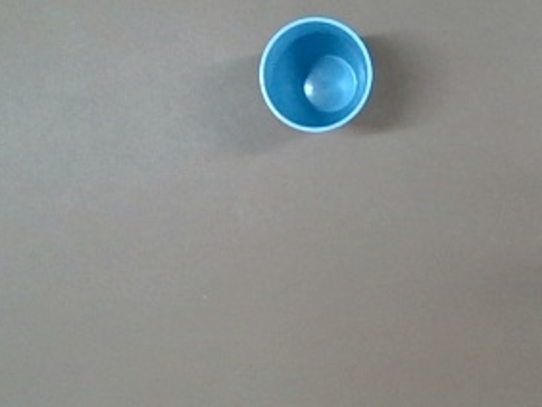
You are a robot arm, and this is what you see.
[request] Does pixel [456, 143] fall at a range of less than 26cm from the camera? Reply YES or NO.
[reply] NO.
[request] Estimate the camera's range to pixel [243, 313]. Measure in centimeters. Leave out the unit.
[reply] 65.1
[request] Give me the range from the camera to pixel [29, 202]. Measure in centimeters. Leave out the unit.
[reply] 66.9
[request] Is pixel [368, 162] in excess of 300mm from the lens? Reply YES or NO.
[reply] YES.
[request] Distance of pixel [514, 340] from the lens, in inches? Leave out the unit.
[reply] 24.3
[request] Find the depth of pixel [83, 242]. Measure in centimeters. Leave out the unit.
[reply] 66.6
